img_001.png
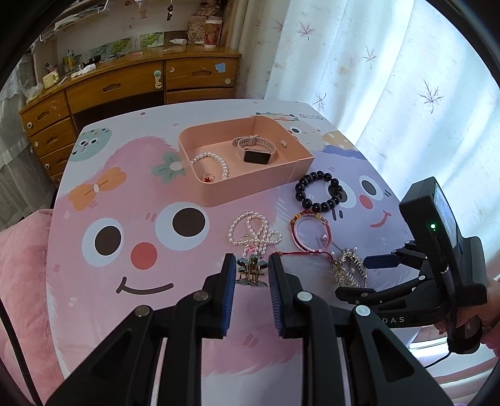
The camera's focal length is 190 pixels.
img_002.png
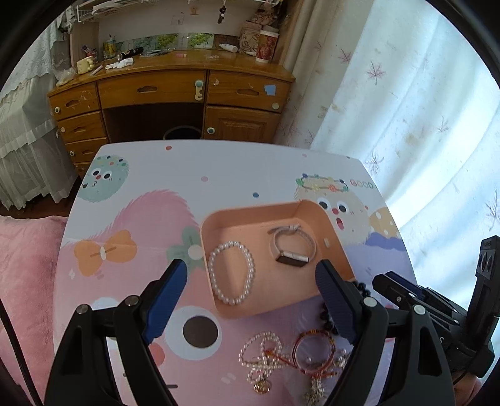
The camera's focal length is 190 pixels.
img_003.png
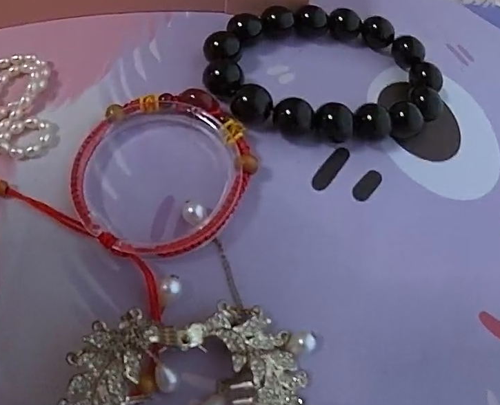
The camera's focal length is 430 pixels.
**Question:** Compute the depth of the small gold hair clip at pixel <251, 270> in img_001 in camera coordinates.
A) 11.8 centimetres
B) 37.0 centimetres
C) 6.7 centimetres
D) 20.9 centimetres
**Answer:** D

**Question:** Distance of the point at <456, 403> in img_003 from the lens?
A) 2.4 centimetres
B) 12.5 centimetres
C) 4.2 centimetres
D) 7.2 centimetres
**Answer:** B

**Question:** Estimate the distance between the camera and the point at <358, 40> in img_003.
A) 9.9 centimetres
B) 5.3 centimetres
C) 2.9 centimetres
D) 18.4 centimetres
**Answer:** D

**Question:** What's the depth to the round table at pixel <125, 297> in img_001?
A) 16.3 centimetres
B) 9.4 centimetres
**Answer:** A

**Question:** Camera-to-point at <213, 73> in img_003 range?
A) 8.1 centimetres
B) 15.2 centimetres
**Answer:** B

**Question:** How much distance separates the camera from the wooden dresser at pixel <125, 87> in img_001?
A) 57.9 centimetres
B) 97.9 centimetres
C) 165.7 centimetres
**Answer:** A

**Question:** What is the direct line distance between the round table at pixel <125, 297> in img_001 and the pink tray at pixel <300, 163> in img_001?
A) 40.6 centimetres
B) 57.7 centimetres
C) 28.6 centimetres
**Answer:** C

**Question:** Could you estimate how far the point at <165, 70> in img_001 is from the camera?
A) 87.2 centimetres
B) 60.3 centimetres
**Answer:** B

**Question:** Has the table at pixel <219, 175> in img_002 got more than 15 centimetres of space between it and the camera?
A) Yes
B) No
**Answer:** A

